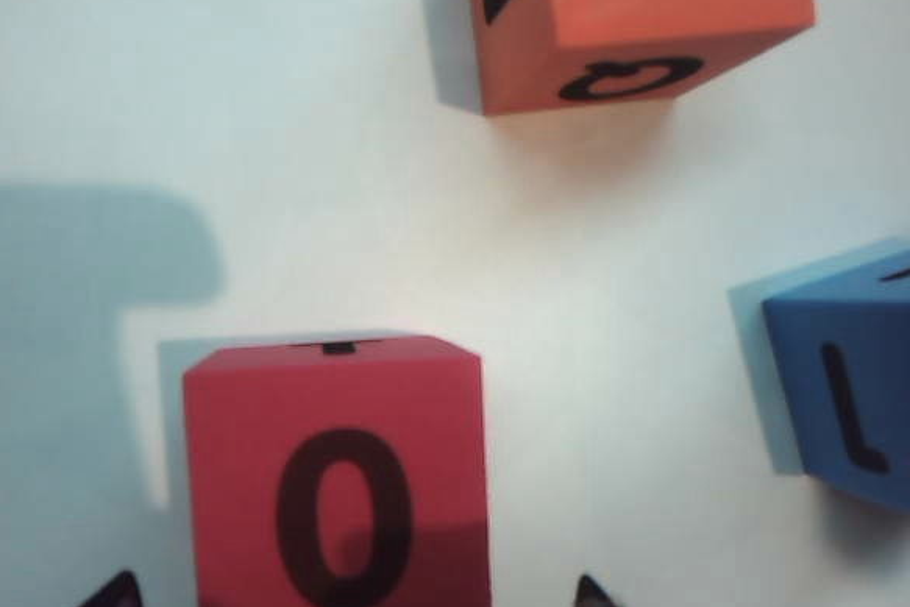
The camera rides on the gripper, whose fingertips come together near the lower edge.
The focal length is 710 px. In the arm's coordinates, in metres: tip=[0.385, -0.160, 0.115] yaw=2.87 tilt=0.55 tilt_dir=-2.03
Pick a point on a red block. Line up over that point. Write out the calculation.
Red block: pixel (339, 479)
Spot straight below the gripper: (351, 542)
Error right in the image: about -0.002 m
Error up in the image: about 0.011 m
Image right, in the arm's axes = (cos(yaw), sin(yaw)) = (cos(2.87), sin(2.87)) = (-0.963, 0.268)
Image up, in the arm's axes = (-sin(yaw), cos(yaw)) = (-0.268, -0.963)
Move = error right * image right + error up * image up = -0.002 * (-0.963, 0.268) + 0.011 * (-0.268, -0.963) = (-0.001, -0.011) m
Target = tip + move = (0.385, -0.160) + (-0.001, -0.011) = (0.384, -0.171) m
Length of the move = sqrt((-0.001)^2 + (-0.011)^2) = 0.011 m
Already lined up (within 0.02 m)? 0.011 < 0.02, so yes
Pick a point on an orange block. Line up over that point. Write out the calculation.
Orange block: pixel (582, 22)
Spot straight below the gripper: (351, 542)
Error right in the image: about 0.037 m
Error up in the image: about 0.091 m
Image right, in the arm's axes = (cos(yaw), sin(yaw)) = (cos(2.87), sin(2.87)) = (-0.963, 0.268)
Image up, in the arm's axes = (-sin(yaw), cos(yaw)) = (-0.268, -0.963)
Move = error right * image right + error up * image up = 0.037 * (-0.963, 0.268) + 0.091 * (-0.268, -0.963) = (-0.060, -0.078) m
Target = tip + move = (0.385, -0.160) + (-0.060, -0.078) = (0.325, -0.238) m
Length of the move = sqrt((-0.060)^2 + (-0.078)^2) = 0.098 m
Already lined up (within 0.02 m)? 0.098 >= 0.02, so no
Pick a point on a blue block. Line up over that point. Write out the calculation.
Blue block: pixel (838, 330)
Spot straight below the gripper: (351, 542)
Error right in the image: about 0.109 m
Error up in the image: about 0.040 m
Image right, in the arm's axes = (cos(yaw), sin(yaw)) = (cos(2.87), sin(2.87)) = (-0.963, 0.268)
Image up, in the arm's axes = (-sin(yaw), cos(yaw)) = (-0.268, -0.963)
Move = error right * image right + error up * image up = 0.109 * (-0.963, 0.268) + 0.040 * (-0.268, -0.963) = (-0.116, -0.009) m
Target = tip + move = (0.385, -0.160) + (-0.116, -0.009) = (0.269, -0.169) m
Length of the move = sqrt((-0.116)^2 + (-0.009)^2) = 0.116 m
Already lined up (within 0.02 m)? 0.116 >= 0.02, so no
